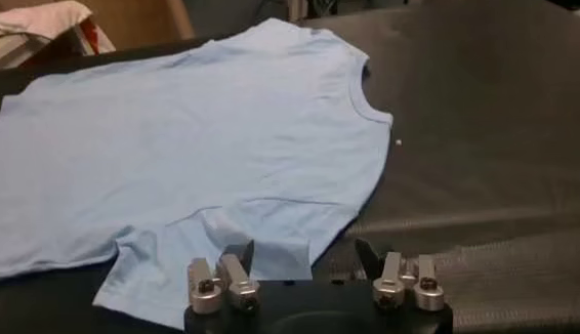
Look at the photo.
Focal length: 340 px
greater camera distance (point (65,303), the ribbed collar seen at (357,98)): ribbed collar seen at (357,98)
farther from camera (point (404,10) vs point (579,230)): point (404,10)
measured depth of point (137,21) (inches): 73.0
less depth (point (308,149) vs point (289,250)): point (289,250)
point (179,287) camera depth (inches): 9.8
